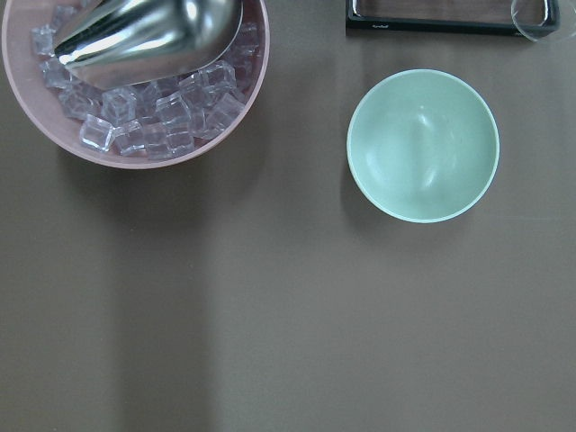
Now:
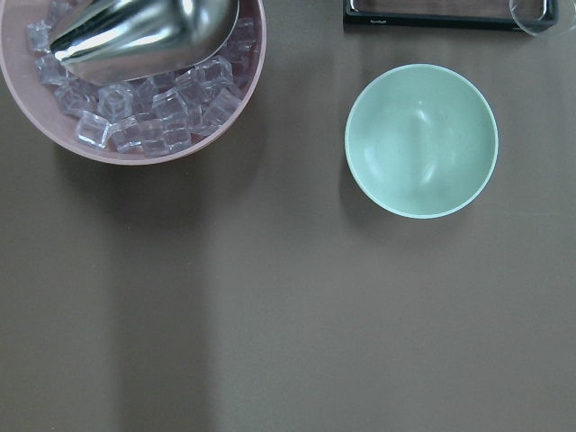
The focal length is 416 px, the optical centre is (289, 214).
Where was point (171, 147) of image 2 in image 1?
[174, 150]
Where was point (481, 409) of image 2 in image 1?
[481, 413]
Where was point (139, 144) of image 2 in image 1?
[143, 147]
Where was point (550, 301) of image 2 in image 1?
[550, 306]
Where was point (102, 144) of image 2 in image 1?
[105, 147]
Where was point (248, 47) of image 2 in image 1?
[252, 51]
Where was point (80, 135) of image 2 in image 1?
[84, 138]
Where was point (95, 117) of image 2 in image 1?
[99, 120]
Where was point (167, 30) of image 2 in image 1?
[171, 34]
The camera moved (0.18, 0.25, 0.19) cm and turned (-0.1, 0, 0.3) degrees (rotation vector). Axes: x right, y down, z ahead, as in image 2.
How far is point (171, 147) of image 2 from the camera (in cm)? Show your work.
In image 1: (174, 150)
Lens distortion: small
Without the rotation = (174, 150) rotated by (0.1, 0, -0.3) degrees = (174, 150)
Shift in x = 174 - 171 = 3 px, too small to triangulate
Estimated depth ≈ 35.6 cm
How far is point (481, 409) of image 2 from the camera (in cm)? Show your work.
In image 1: (481, 413)
Lens distortion: small
Without the rotation = (481, 413) rotated by (0.1, 0, -0.3) degrees = (482, 411)
Shift in y = 411 - 409 = 2 px, too small to triangulate
Estimated depth ≈ 41.4 cm
